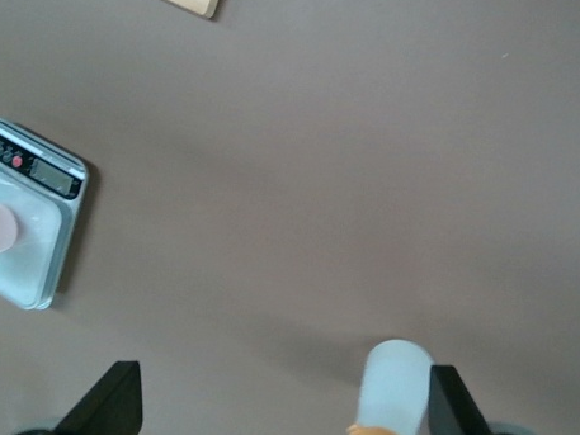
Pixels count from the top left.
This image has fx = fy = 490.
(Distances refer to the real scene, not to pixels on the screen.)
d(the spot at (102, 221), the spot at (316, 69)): 314 mm
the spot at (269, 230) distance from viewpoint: 525 mm
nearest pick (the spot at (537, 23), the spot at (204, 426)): the spot at (537, 23)
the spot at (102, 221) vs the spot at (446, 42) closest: the spot at (446, 42)
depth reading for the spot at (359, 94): 463 mm
